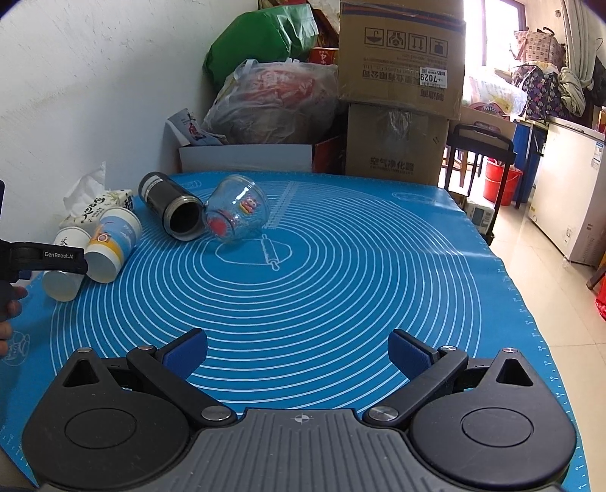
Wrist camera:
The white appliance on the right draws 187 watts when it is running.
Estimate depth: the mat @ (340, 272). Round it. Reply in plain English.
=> Depth: 31 centimetres.
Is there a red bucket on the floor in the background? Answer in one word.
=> Yes
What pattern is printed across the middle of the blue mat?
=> It has white rings, one inside another.
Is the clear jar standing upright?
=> No, it's lying on its side.
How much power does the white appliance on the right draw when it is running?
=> It draws 187 watts.
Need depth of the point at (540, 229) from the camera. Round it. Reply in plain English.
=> Its depth is about 151 centimetres.
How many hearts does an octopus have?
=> An octopus has three hearts.
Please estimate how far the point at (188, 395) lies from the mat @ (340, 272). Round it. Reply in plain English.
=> Around 26 centimetres, point to point.
